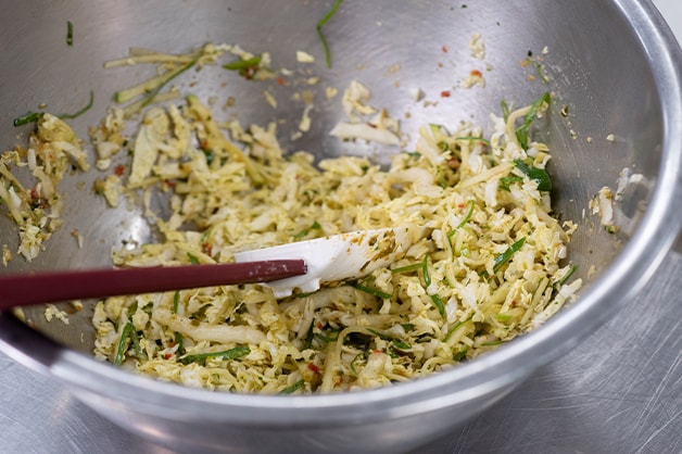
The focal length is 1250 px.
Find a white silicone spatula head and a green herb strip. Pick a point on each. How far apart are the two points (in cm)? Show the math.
White silicone spatula head: pixel (337, 257), depth: about 69.4 cm
Green herb strip: pixel (62, 116), depth: about 74.4 cm
Gap across the image: about 18.4 cm
Depth gap = 74.4 - 69.4 = 5.0 cm
Total distance = sqrt(gap across the image^2 + depth gap^2) = sqrt(18.4^2 + 5.0^2) = 19.1 cm
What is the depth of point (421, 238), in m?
0.73
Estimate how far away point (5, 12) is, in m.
0.70
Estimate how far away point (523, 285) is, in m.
0.69
